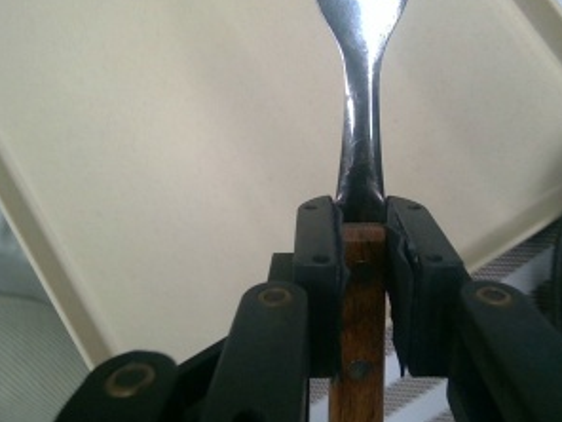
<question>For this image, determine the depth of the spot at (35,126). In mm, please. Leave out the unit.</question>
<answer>227</answer>
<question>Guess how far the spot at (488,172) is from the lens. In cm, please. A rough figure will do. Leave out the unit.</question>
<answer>18</answer>
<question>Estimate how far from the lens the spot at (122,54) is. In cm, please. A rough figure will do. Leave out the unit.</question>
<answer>22</answer>
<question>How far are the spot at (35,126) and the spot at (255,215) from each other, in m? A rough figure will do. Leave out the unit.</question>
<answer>0.13</answer>
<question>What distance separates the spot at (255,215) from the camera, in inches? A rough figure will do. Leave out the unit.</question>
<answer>8</answer>
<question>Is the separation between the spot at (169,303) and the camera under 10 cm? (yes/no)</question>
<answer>no</answer>
